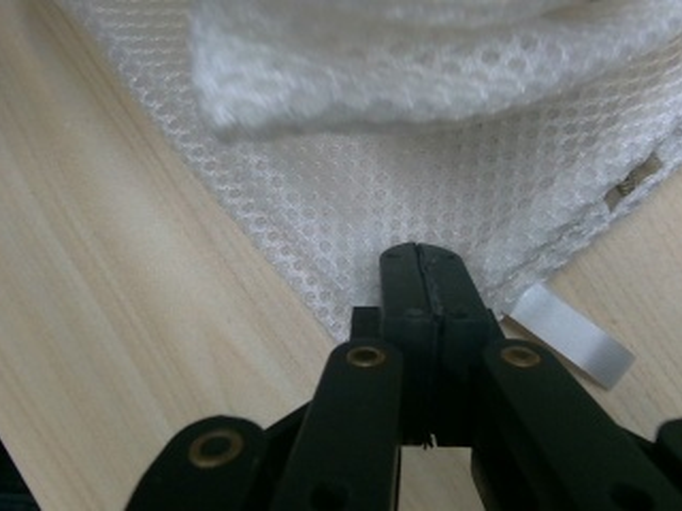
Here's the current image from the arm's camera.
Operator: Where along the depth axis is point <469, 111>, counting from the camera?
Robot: About 10.1 cm.
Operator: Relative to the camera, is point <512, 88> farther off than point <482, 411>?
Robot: Yes.
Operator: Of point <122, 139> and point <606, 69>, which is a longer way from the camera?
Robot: Point <122, 139>.
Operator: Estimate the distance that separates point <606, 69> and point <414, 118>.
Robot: About 4.3 cm.
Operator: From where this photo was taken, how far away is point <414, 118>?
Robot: About 10.2 cm.
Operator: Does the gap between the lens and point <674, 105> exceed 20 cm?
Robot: No.
